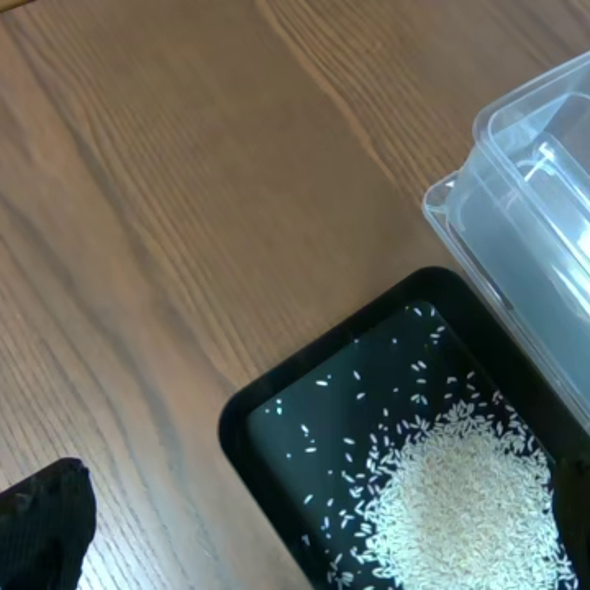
(1) Is the rice located at [466, 508] sitting left or right of the fingertips?
Solution: right
(2) So how far away from us is the rice located at [466, 508] in this picture (mm)? Leave out the unit.
Solution: 339
(3) How far do you have to raise or lower the gripper, in its own frame, to point straight at the rice located at [466, 508] (mm)? Leave out the unit. Count down as positive.
Solution: 199
